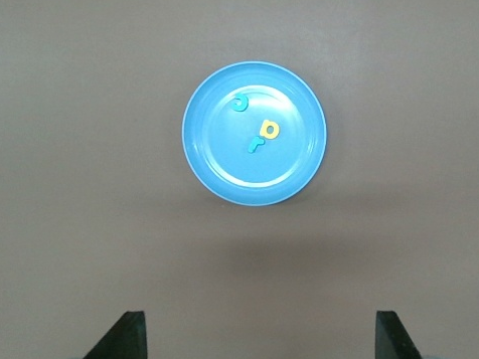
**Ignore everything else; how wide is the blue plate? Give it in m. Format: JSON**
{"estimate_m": 0.199}

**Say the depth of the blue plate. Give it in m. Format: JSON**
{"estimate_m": 0.552}

